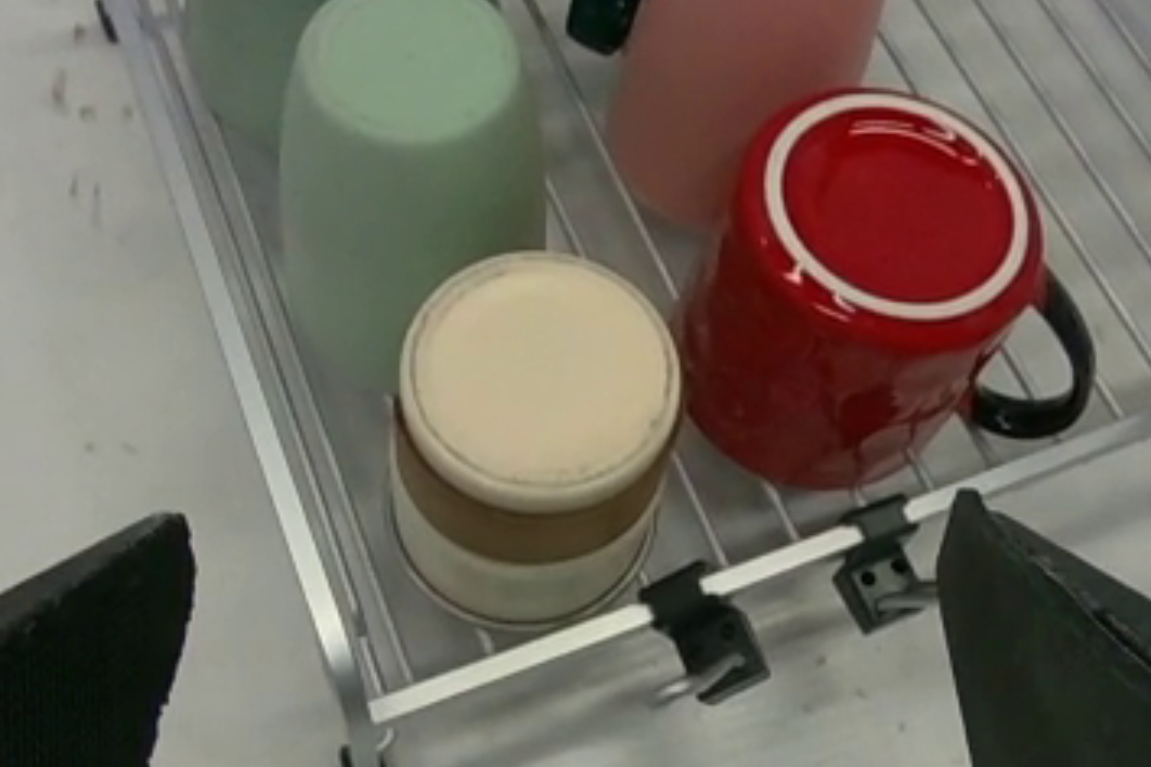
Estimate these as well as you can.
the red mug z distance from camera:
31cm.
the pink cup at 762,4 or the beige cup at 538,381 nearer camera:
The beige cup.
grip width for the beige cup at 538,381:
6cm.
